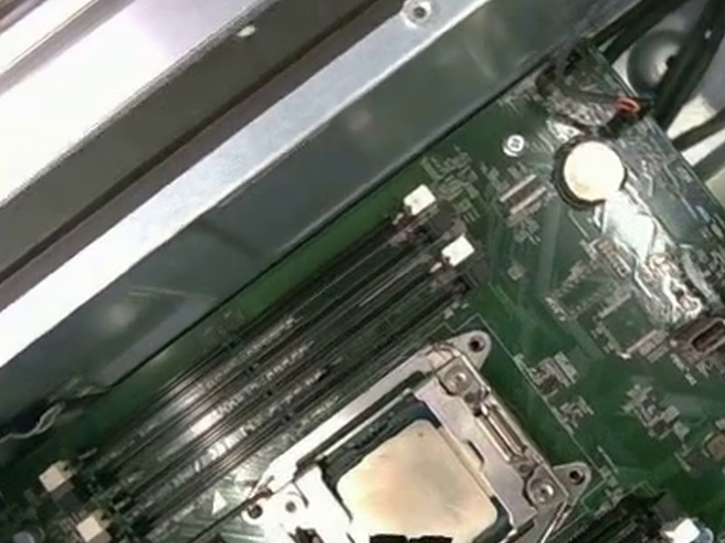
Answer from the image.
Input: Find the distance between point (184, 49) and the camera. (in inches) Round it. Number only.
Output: 11
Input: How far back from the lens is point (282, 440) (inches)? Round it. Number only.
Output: 10
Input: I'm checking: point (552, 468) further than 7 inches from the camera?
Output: Yes.
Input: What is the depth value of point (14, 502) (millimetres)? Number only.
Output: 255
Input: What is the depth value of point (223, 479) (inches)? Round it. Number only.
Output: 10
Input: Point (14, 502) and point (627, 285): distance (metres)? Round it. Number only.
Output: 0.22
